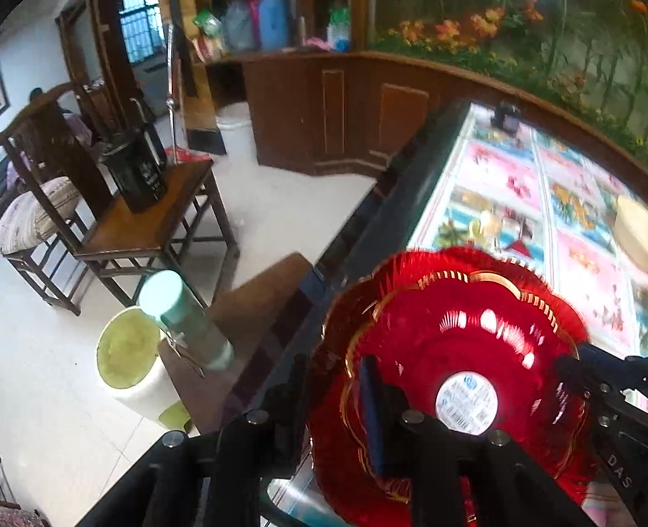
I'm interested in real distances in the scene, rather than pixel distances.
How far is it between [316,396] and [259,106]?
1.596 metres

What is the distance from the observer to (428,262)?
0.575ft

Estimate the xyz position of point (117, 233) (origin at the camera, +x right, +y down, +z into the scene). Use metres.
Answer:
(-0.612, -0.102, 0.678)

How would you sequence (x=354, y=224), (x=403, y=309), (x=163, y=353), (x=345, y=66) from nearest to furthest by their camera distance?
(x=403, y=309), (x=354, y=224), (x=163, y=353), (x=345, y=66)

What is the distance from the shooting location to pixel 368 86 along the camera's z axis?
1.182 meters

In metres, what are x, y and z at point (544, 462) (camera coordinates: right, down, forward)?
(0.130, 0.113, 0.097)

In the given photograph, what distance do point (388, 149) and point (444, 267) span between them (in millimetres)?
1392

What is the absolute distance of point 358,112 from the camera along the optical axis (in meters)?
1.319

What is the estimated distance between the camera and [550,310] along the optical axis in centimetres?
15.1

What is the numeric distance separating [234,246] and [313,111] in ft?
2.522

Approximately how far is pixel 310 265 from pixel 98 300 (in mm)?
1233

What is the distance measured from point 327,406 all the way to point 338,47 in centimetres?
143.0

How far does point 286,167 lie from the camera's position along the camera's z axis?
1.624m

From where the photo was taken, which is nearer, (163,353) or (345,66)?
(163,353)

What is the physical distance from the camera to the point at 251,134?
1.563 m

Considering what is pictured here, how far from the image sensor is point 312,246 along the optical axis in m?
1.241

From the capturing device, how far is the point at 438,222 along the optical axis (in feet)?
0.861

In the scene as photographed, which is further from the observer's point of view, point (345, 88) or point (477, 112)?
point (345, 88)

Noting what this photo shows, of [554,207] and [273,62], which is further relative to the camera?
[273,62]

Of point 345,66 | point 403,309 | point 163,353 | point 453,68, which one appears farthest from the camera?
point 345,66

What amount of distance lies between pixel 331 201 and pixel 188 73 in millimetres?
1354

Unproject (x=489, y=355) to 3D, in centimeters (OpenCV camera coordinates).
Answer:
(11.4, 6.2, 16.5)

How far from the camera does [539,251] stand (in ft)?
0.777
